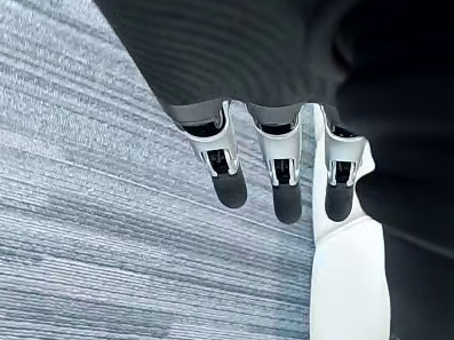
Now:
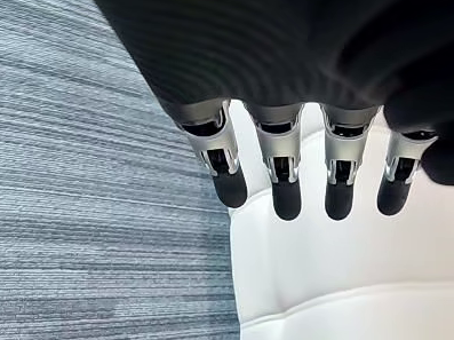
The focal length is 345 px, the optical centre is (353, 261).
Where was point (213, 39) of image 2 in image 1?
on the gripper
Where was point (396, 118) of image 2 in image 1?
on the gripper
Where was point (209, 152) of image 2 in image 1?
on the gripper
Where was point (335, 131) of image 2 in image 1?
on the gripper
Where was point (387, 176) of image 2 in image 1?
moved
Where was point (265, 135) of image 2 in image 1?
on the gripper
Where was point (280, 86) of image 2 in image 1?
on the gripper
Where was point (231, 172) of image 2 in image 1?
on the gripper
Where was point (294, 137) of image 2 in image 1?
on the gripper
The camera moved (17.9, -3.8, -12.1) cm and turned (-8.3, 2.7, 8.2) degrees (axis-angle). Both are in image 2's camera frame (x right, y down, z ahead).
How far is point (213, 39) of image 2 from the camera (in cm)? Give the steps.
In image 1: it moves with the camera, so can't triangulate
Depth ≈ 6.5 cm
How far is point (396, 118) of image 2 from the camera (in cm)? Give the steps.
In image 1: it moves with the camera, so can't triangulate
Depth ≈ 6.9 cm
